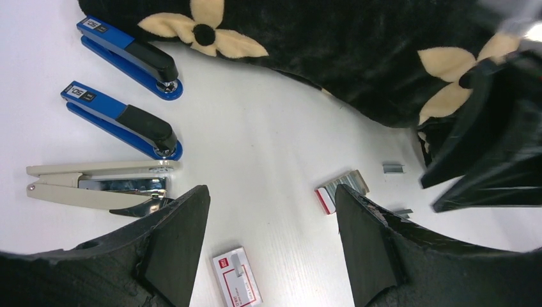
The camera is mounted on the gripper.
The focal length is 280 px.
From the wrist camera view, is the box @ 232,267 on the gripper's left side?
Yes
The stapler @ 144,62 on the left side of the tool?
Yes
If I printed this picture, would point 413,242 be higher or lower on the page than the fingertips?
Lower
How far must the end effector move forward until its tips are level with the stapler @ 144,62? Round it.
22 cm
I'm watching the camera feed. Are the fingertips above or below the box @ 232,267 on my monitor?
Above
